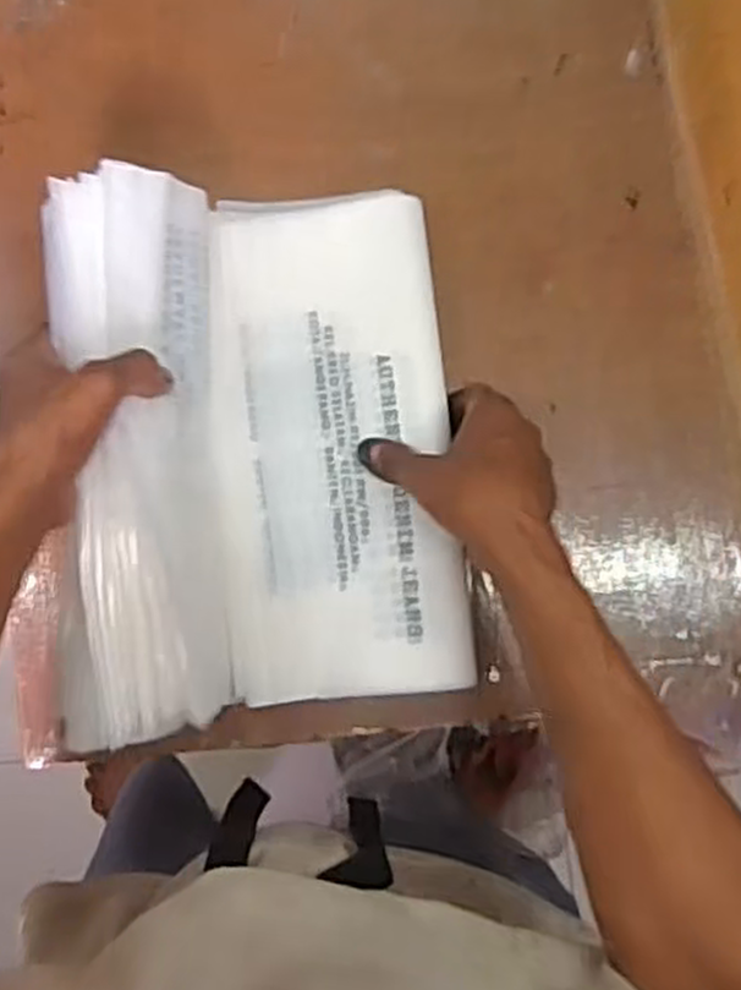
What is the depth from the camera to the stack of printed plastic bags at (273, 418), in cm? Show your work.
Opposite edges: (130, 163), (130, 749)
Actual span across the view ≈ 33.4 cm
Span in pixels = 749 − 163 = 586 px
Focal length ≈ 950 px
Depth = focal length × actual span ÷ span in pixels = 950 × 33.4 ÷ 586 = 54.1 cm
